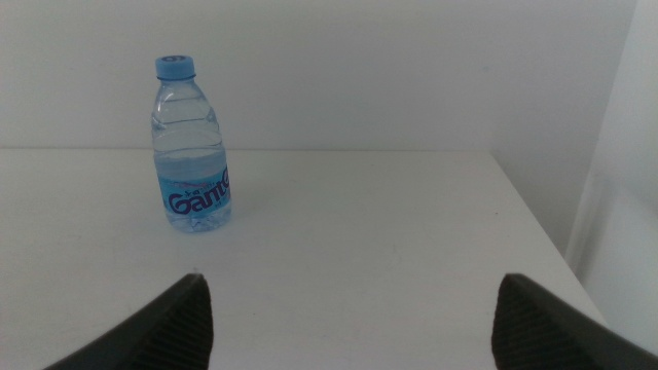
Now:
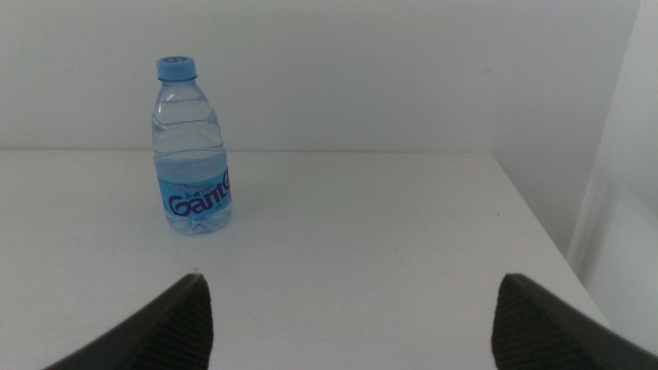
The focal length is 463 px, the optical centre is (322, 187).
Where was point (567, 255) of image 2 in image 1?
[565, 253]
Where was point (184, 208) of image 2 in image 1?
[184, 206]
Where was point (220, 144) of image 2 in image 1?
[219, 142]
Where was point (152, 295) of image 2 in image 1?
[152, 293]
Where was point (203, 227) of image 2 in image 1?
[202, 225]
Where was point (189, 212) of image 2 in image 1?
[189, 210]
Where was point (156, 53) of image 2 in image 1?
[155, 53]
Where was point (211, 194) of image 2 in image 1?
[210, 192]
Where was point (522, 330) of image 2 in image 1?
on the gripper
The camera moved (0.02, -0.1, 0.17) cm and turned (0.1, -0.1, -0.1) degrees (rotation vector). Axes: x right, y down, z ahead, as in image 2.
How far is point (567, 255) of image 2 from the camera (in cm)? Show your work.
In image 1: (565, 253)
Lens distortion: small
With the camera's turn undone = (565, 253) rotated by (-0.1, 0.1, 0.1) degrees = (566, 254)
Shift in x = 566 - 567 = -1 px, too small to triangulate
Depth ≈ 71.5 cm
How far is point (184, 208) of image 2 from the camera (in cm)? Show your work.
In image 1: (184, 206)
Lens distortion: small
With the camera's turn undone = (184, 206) rotated by (-0.1, 0.1, 0.1) degrees = (185, 207)
Shift in x = 185 - 184 = 1 px, too small to triangulate
Depth ≈ 44.0 cm
